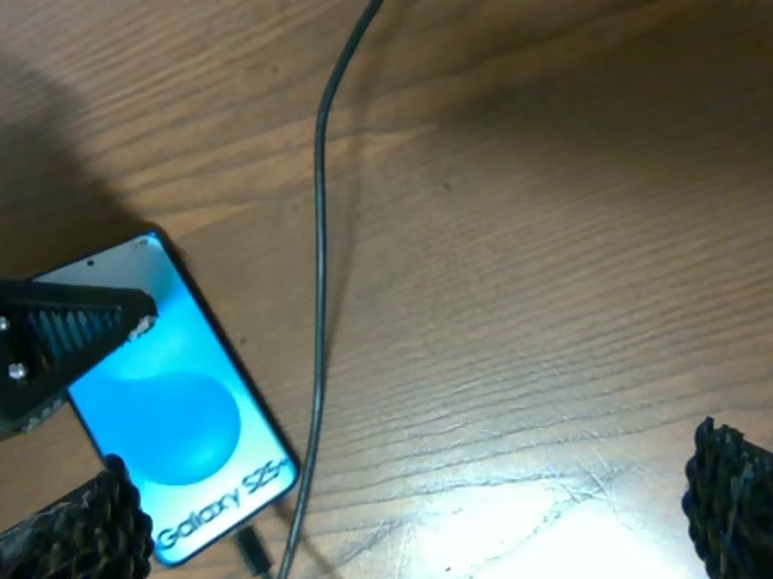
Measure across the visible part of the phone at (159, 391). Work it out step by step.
Real size ≈ 8.8 cm
Opposite edges: (87, 432), (232, 351)
Apparent size = sqrt((232 - 87)^2 + (432 - 351)^2) = 166 px
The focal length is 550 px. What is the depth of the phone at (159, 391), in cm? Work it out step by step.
Distance = focal length * real size / apparent size = 550 * 8.8 / 166 = 29.2 cm
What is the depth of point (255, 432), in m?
0.282
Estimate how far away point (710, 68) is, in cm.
23.9
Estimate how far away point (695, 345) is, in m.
0.242
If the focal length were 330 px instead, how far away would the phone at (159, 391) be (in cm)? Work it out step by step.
Distance = focal length * real size / apparent size = 330 * 8.8 / 166 = 17.5 cm
